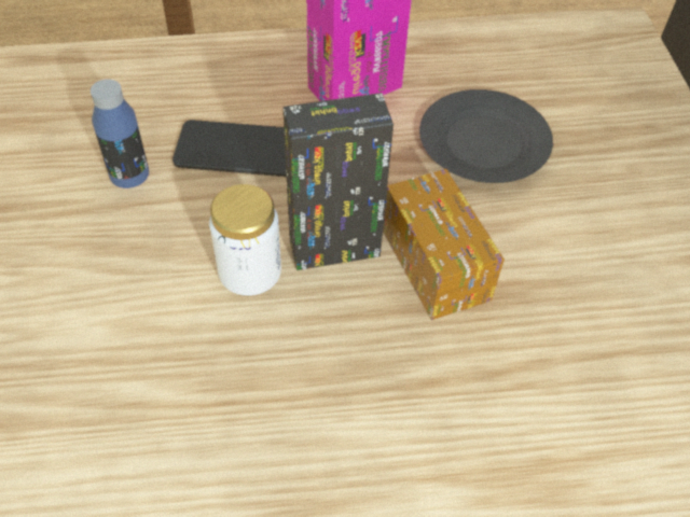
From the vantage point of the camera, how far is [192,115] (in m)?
0.933

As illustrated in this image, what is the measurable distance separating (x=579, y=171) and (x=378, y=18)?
279mm

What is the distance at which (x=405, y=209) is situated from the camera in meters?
0.762

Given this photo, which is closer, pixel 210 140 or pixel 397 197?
pixel 397 197

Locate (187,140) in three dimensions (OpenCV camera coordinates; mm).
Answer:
(-179, -134, 896)

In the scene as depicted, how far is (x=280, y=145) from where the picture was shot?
0.895 meters

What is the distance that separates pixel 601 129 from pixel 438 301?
1.119 ft

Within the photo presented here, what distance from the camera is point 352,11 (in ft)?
2.735

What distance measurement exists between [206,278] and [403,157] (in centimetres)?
26.7

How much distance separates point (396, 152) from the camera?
904 mm

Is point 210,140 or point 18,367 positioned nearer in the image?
point 18,367

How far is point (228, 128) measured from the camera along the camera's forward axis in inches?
35.80

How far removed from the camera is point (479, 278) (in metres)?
0.740

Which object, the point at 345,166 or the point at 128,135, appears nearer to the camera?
the point at 345,166

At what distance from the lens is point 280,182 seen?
87.3 centimetres

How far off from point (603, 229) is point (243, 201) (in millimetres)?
384

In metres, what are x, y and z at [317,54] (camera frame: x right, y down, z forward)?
(-0.031, -0.231, 0.900)
